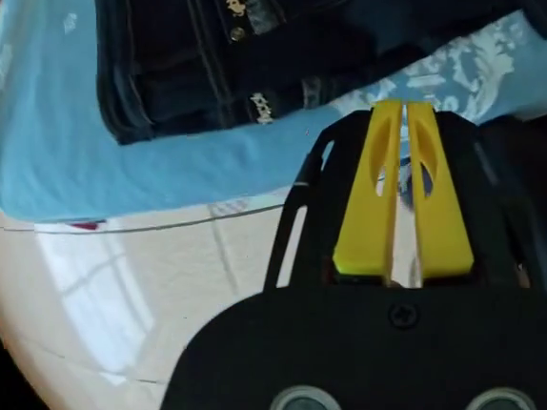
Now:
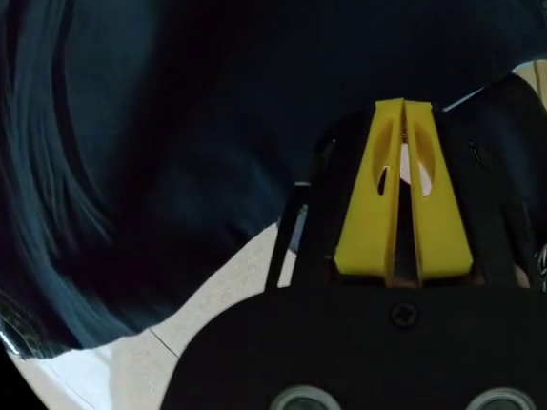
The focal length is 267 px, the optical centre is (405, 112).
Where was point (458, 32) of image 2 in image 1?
out of view
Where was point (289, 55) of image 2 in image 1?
[472, 15]
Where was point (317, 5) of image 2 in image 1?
out of view
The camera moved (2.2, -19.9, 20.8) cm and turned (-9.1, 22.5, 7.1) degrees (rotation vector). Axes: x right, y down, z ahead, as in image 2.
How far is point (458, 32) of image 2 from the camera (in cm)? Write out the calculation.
In image 1: out of view, so can't triangulate
Estimated depth ≈ 40.3 cm
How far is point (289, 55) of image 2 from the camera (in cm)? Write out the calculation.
In image 1: (472, 15)
Lens distortion: too large to triangulate
Estimated depth ≈ 22.7 cm
